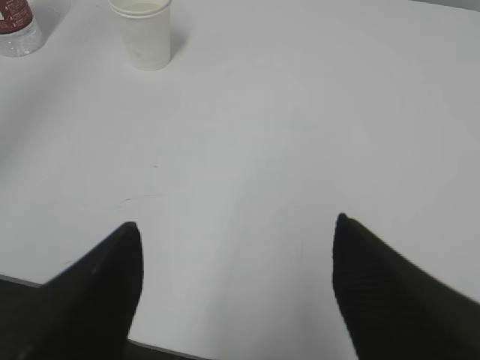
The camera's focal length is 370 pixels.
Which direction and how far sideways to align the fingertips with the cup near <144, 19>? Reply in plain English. To line the gripper up with the cup near <144, 19>, it needs to move 0.099 metres to the left.
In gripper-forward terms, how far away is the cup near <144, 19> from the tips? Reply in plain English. Along the tool axis, the cup near <144, 19> sits beyond the tool tip by 0.354 metres.
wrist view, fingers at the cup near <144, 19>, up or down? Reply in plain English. For the fingers to point right at the cup near <144, 19>, the wrist-cam view says move up.
